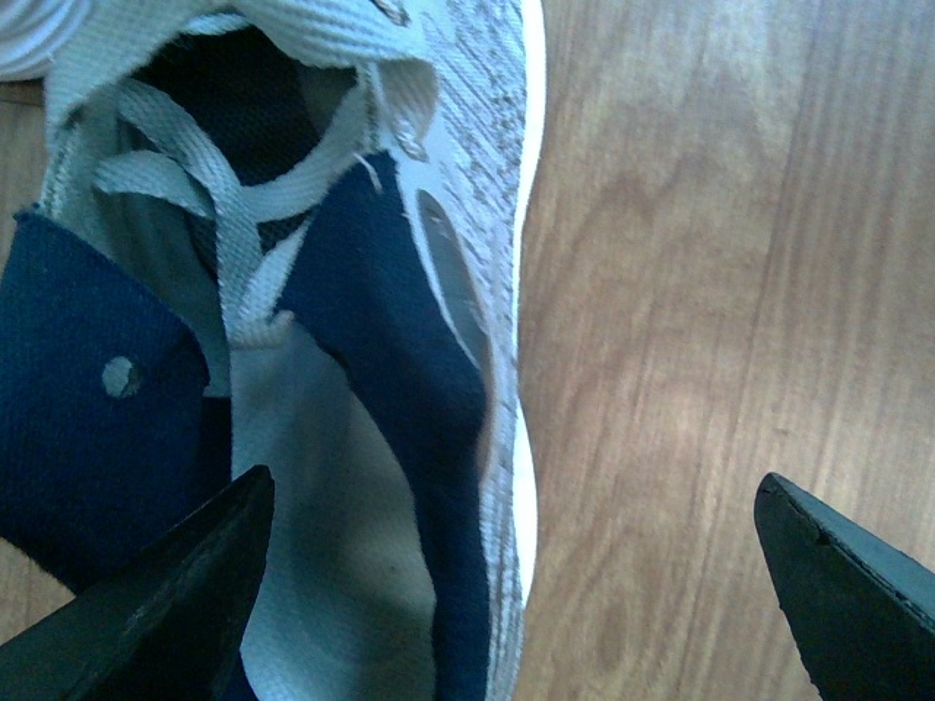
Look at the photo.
Does the end effector need a leftward or rightward shift to align with the sneaker at x=225, y=232? Tell me briefly.
Left, I think.
vertical offset of the sneaker at x=225, y=232 from the tool axis in the gripper's own frame? I need it in mm. A rough figure will do. Tell me briefly.
Estimate: 40mm up.
